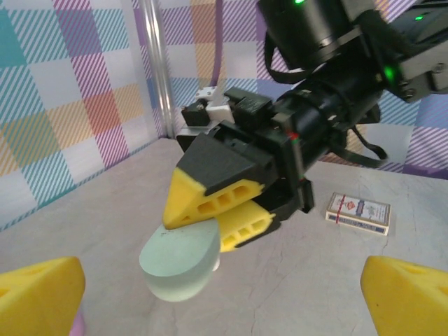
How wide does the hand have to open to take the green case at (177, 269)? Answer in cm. 4.6 centimetres
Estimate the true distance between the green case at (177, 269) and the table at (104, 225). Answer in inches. 14.9 inches
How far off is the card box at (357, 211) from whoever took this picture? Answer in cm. 42.7 centimetres
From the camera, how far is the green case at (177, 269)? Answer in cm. 14.6 centimetres
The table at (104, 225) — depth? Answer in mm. 475 millimetres
